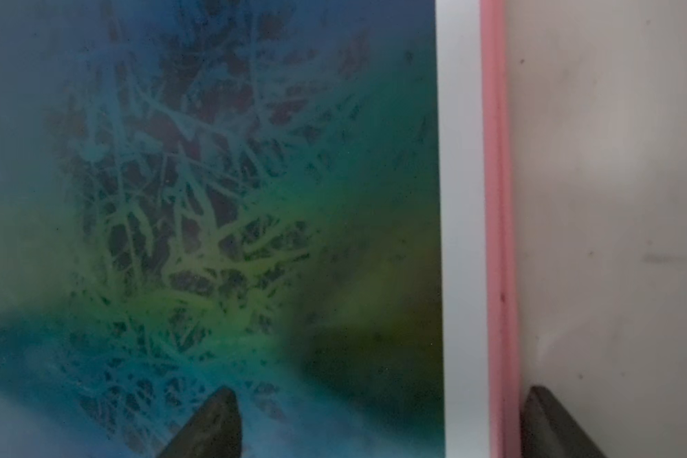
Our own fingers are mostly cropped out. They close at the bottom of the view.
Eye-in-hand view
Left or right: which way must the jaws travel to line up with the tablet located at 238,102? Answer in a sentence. Aligning the TCP with the tablet located at 238,102 requires a shift to the left.
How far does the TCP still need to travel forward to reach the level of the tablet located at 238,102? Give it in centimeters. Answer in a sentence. For the fingertips to be even with the tablet located at 238,102, the arm must advance 4.5 centimetres.
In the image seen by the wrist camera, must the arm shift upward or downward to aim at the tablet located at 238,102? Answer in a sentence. In this camera frame, the fingers aim at the tablet located at 238,102 once they move up.
